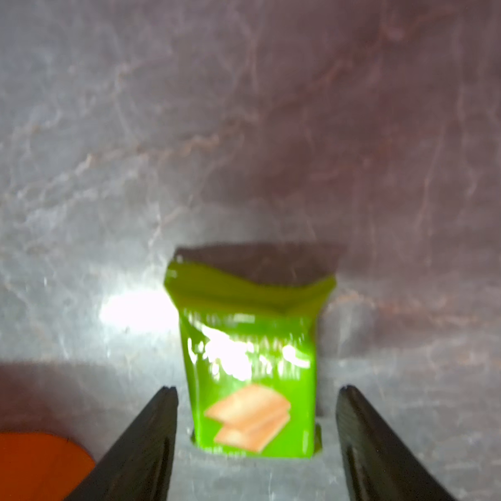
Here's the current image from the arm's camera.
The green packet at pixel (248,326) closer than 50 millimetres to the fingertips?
Yes
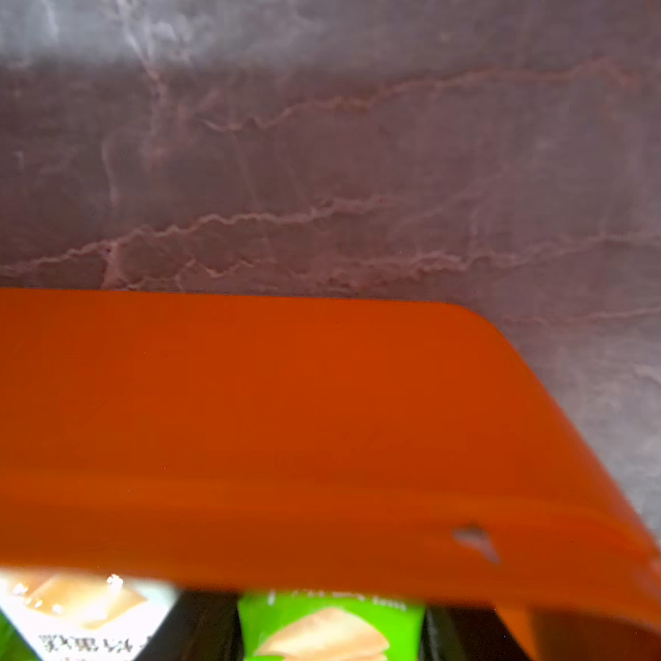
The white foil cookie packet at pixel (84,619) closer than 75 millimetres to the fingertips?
Yes
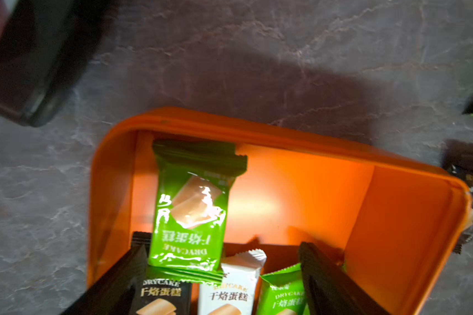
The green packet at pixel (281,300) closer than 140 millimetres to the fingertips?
Yes
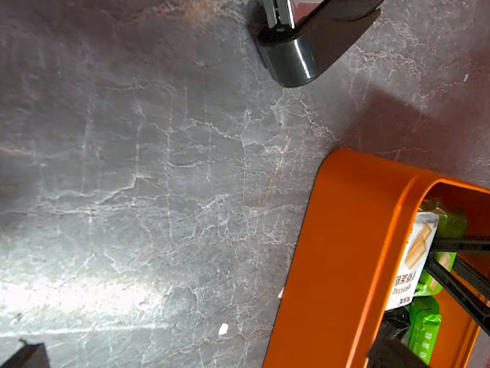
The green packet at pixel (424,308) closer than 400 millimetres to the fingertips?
Yes
